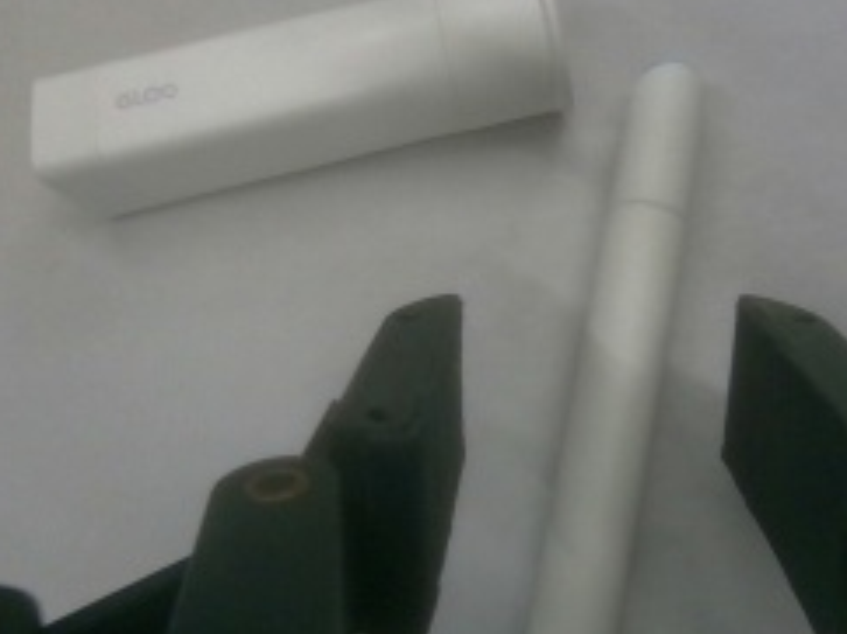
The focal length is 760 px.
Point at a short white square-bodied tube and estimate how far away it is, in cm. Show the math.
Location: (295, 78)
Edge pixels: (32, 162), (562, 30)
Size in pixels = sqrt((562 - 32)^2 + (162 - 30)^2) = 546 px
Physical size: about 8.7 cm
Depth = focal length * physical size / size in pixels = 760 * 8.7 / 546 = 12.1 cm
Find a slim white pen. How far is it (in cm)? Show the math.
Location: (628, 355)
Edge pixels: (575, 388), (655, 402)
Size in pixels = sqrt((655 - 575)^2 + (402 - 388)^2) = 81 px
Physical size: about 1.3 cm
Depth = focal length * physical size / size in pixels = 760 * 1.3 / 81 = 12.2 cm
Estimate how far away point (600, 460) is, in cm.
11.6
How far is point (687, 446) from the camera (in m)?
0.121
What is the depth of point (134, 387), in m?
0.132
